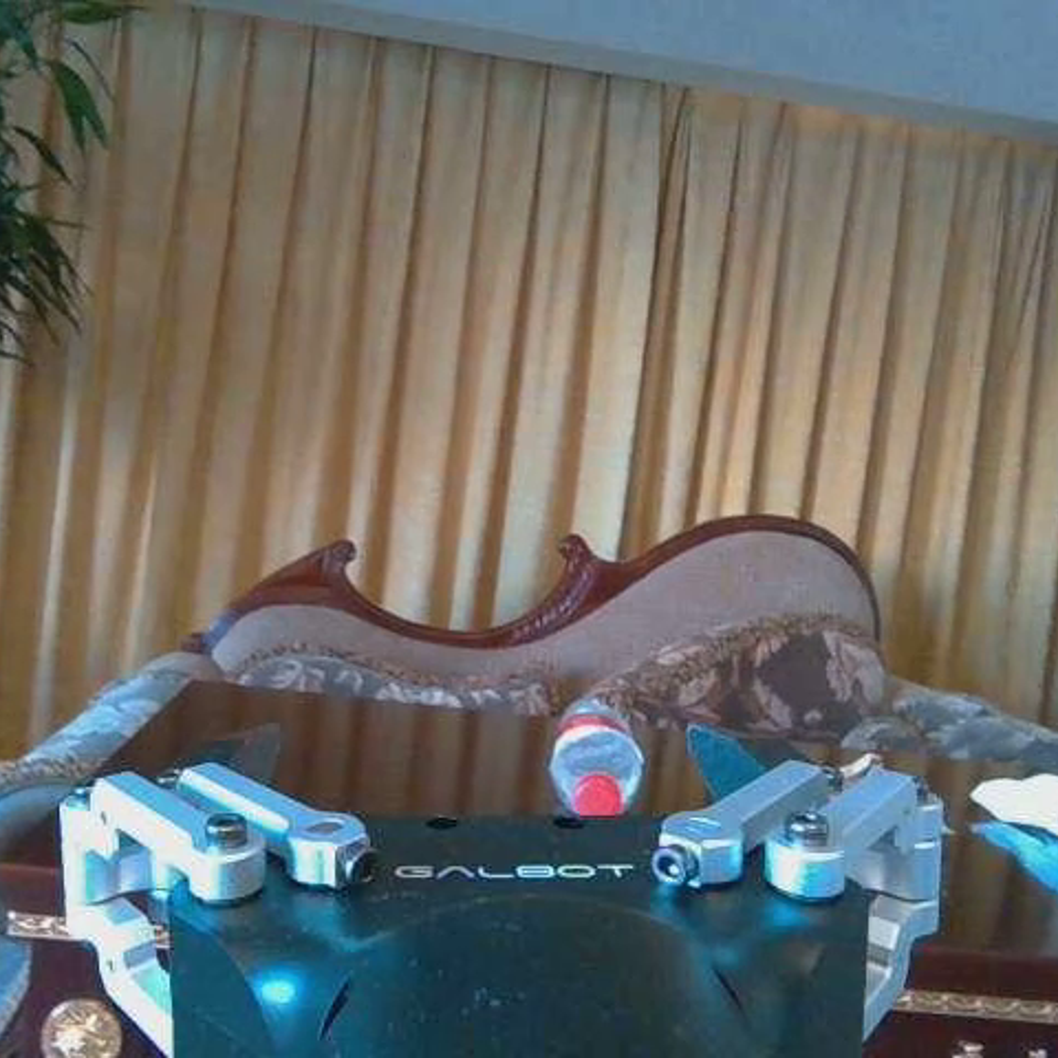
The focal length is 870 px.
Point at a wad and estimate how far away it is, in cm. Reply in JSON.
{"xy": [1052, 805], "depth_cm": 74.0}
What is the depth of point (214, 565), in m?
2.600
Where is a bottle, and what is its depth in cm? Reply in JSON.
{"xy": [594, 763], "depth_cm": 66.7}
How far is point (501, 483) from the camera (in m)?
2.644
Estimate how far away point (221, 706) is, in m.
0.854
